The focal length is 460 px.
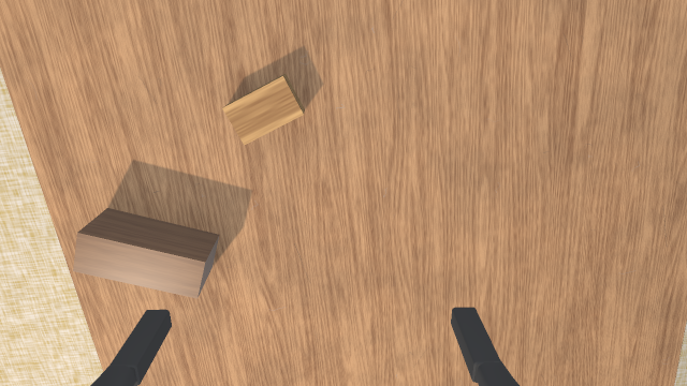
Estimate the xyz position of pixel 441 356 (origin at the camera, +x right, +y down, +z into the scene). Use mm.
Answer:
(118, 196, 546)

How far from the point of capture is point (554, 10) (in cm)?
41.9

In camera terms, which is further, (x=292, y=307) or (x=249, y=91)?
(x=292, y=307)

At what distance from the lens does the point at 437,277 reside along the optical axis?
0.509 metres

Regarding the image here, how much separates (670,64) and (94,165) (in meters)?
0.569

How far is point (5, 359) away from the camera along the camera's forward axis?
4.387 feet

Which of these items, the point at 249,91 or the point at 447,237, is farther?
the point at 447,237

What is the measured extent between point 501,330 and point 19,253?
126.1 centimetres

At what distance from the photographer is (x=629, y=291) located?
20.67 inches

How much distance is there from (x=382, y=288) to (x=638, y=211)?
0.288m

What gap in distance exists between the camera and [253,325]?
0.521 metres

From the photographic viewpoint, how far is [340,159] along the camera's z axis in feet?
1.504

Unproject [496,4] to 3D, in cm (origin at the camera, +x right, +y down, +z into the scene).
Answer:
(13.9, -17.2, 41.5)

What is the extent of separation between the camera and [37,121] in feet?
1.425

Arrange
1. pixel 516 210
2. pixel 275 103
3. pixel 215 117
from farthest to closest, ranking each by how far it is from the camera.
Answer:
pixel 516 210 > pixel 215 117 > pixel 275 103

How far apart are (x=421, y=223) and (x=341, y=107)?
0.491ft

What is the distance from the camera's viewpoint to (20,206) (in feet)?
3.876

